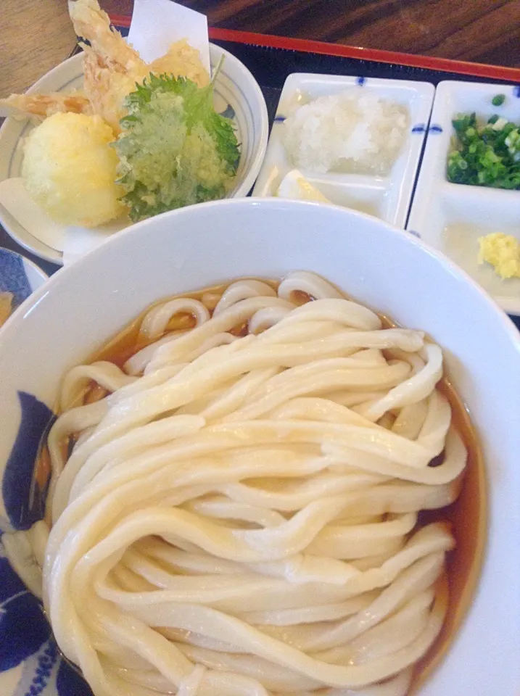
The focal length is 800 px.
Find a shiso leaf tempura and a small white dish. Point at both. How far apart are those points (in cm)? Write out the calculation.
Shiso leaf tempura: at (173, 146), depth ≈ 39.1 cm
Small white dish: at (355, 185), depth ≈ 41.3 cm
Offset across the image ≈ 9.2 cm
Depth offset = 41.3 - 39.1 = 2.2 cm
Straight-line distance = √(offset across the image² + depth offset²) = √(9.2² + 2.2²) = 9.5 cm
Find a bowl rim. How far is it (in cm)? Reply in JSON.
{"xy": [286, 204], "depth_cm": 29.6}
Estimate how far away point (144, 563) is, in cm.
27.8
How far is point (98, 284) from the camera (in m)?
0.304
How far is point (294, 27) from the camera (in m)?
0.477
